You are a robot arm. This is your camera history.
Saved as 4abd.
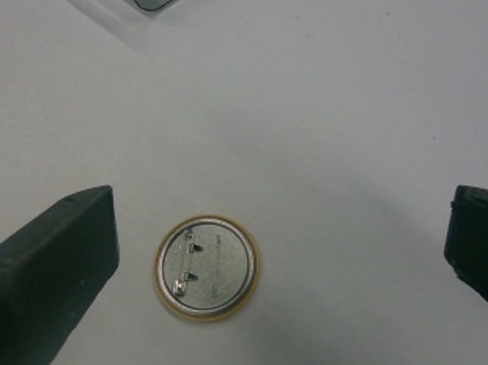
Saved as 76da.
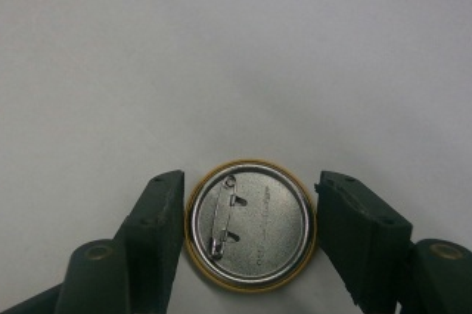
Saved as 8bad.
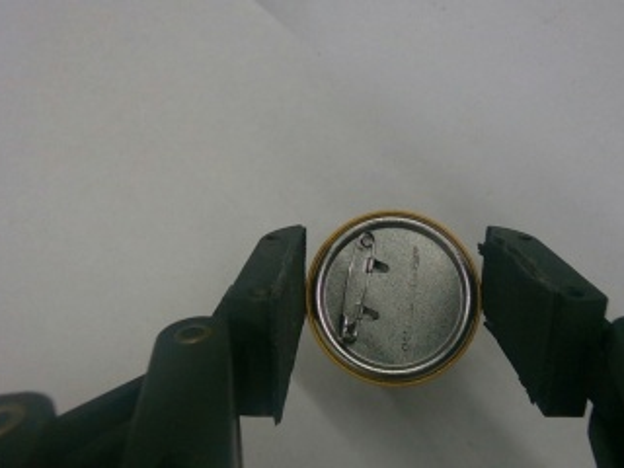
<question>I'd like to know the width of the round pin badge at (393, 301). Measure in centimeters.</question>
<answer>3.9</answer>
